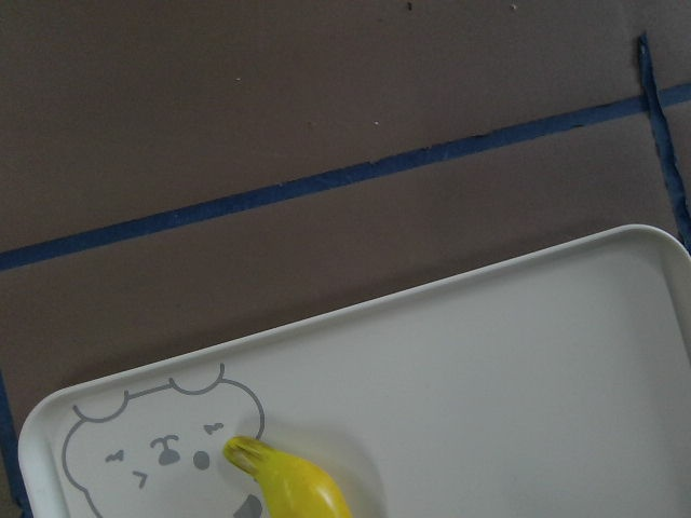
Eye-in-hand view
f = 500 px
**Question:** What is the depth value of pixel (187,216)? Answer in cm.
**Answer:** approx. 28.5 cm

**Question:** Give me the range from the camera to pixel (166,339). Answer in cm.
**Answer:** approx. 28.2 cm

**Question:** camera to pixel (651,439) distance pls
Answer in cm.
**Answer:** approx. 28.4 cm

**Question:** Distance, pixel (166,339) to pixel (347,322)? Answer in cm.
**Answer:** approx. 10.2 cm

